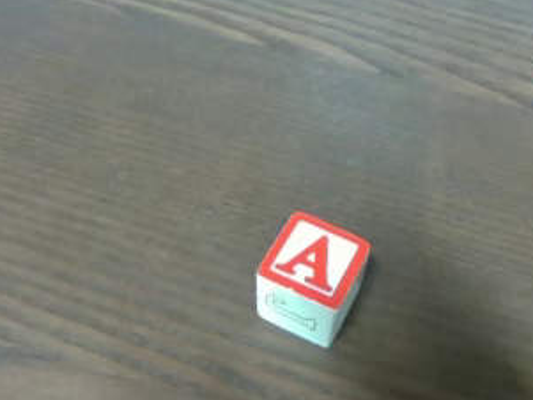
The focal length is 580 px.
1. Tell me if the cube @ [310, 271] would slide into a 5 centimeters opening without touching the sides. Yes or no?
Yes.
